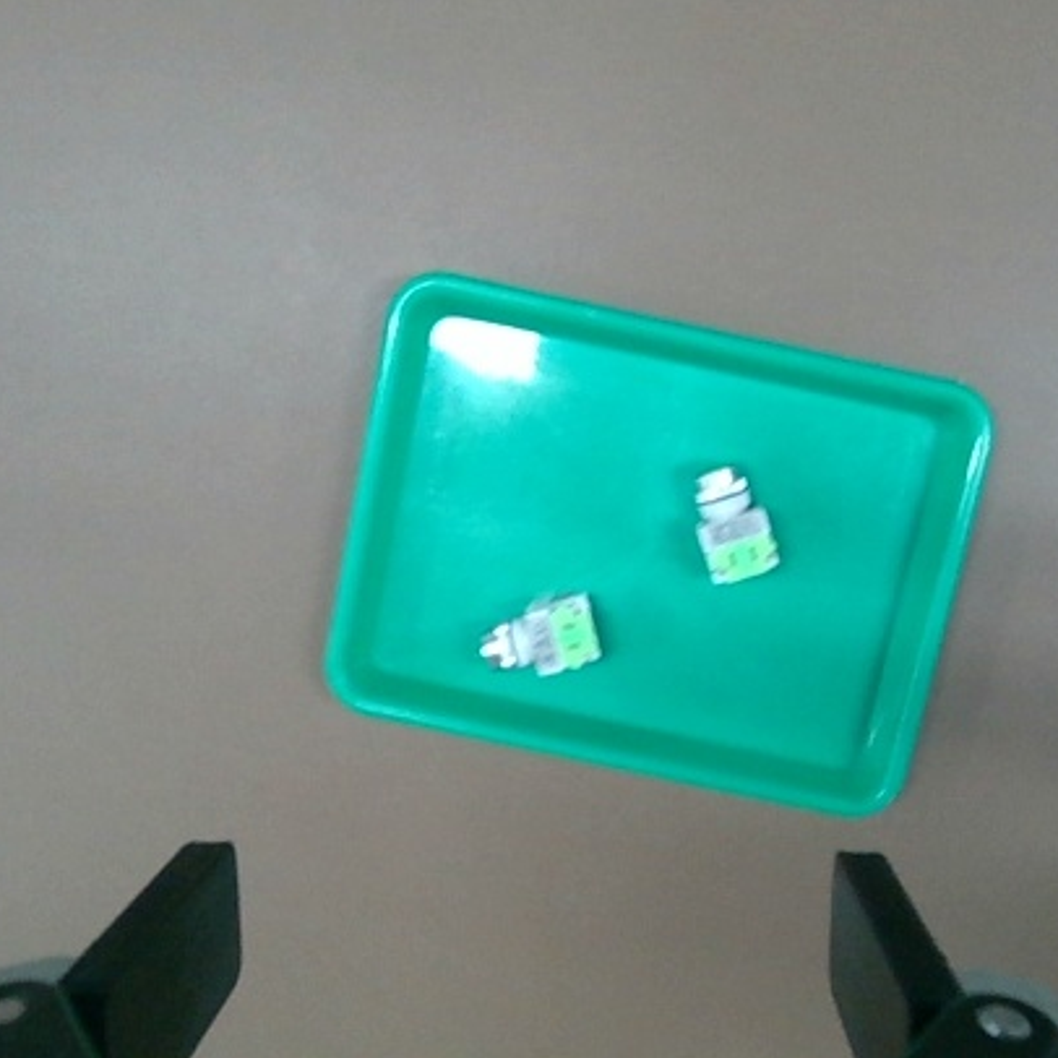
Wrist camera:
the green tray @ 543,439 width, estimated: 33.9 centimetres
